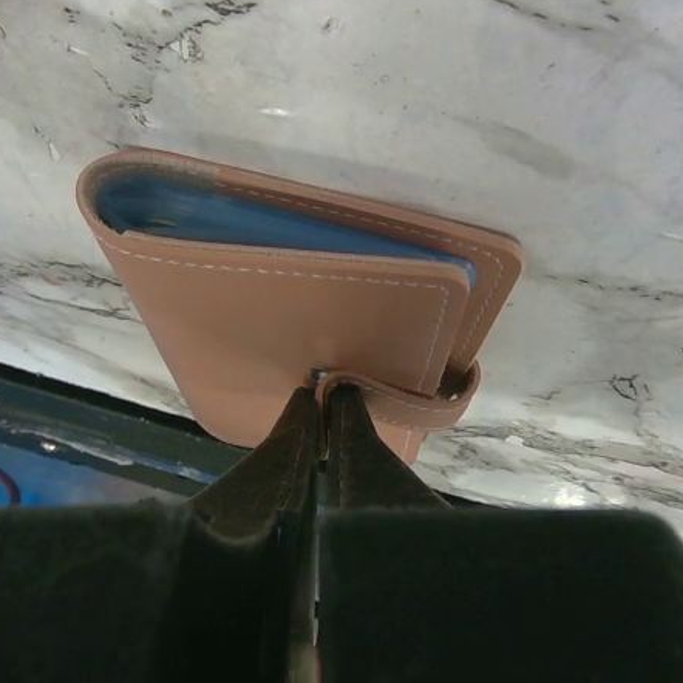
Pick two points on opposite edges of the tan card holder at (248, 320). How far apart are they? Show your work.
Real size: about 7.8 cm
Opposite edges: (121, 279), (474, 362)
Size in pixels = sqrt((474 - 121)^2 + (362 - 279)^2) = 363 px
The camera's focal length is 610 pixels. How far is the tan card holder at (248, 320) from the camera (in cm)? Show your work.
Distance from the camera = focal length * real size / size in pixels = 610 * 7.8 / 363 = 13.1 cm
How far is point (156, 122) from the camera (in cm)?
10.4
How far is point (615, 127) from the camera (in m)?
0.084
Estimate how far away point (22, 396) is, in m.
0.289
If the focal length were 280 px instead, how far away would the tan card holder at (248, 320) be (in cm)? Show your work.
Distance from the camera = focal length * real size / size in pixels = 280 * 7.8 / 363 = 6.0 cm
